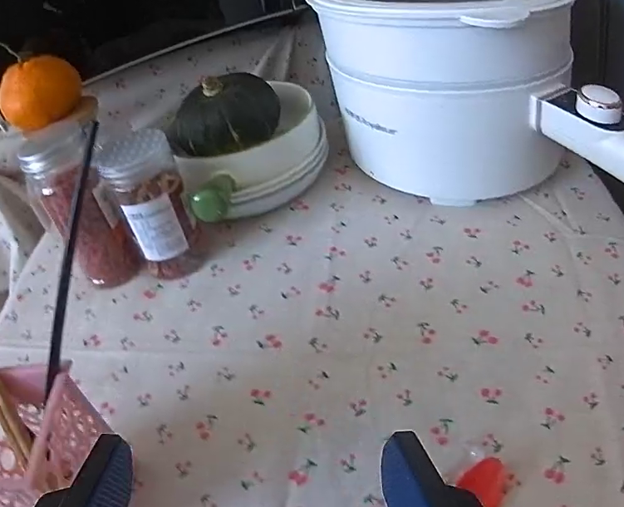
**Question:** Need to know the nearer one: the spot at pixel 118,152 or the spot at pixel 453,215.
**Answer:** Of the spot at pixel 118,152 and the spot at pixel 453,215, the shallower in depth is the spot at pixel 118,152.

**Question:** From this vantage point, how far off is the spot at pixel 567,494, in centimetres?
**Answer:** The camera depth at the spot at pixel 567,494 is 24cm.

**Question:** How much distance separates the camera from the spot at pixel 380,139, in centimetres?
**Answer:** The distance between the camera and the spot at pixel 380,139 comes out to 42cm.

